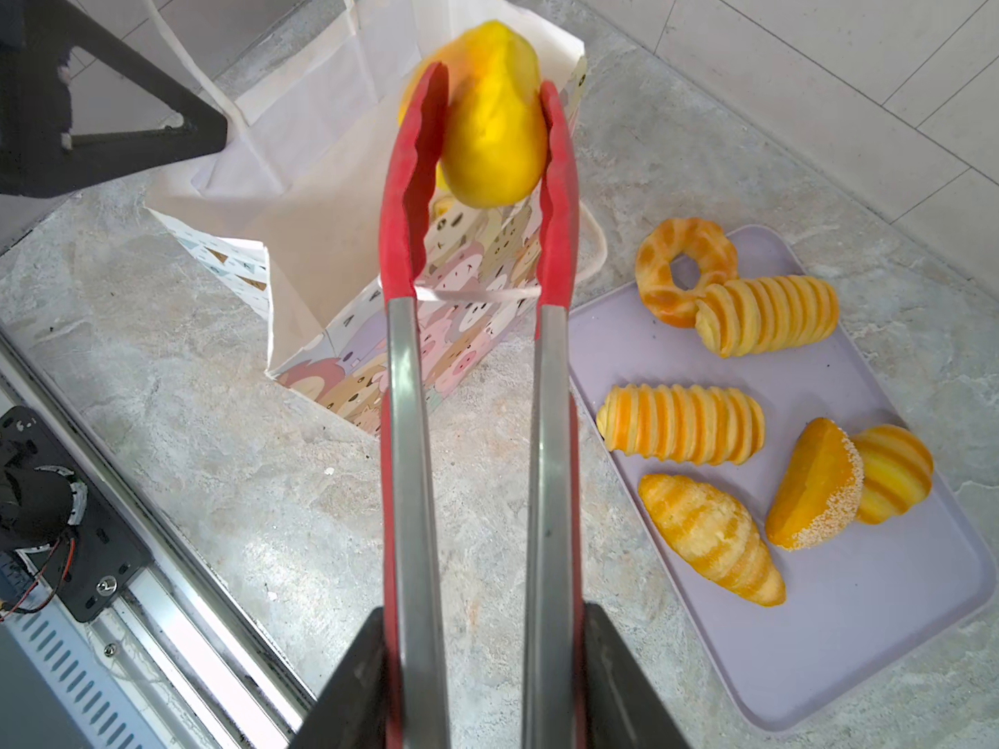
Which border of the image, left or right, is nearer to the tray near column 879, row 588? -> right
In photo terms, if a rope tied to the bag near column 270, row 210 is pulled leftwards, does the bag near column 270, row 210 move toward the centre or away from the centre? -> away from the centre
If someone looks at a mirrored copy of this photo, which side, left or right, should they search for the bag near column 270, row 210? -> right
